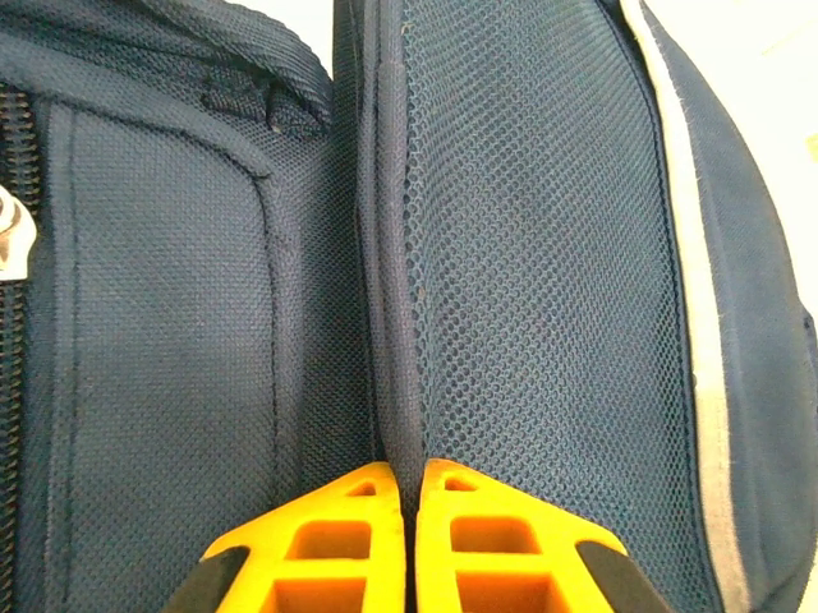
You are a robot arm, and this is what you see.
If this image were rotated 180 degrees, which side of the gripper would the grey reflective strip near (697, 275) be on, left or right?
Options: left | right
left
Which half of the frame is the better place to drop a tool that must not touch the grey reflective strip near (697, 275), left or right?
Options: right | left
left
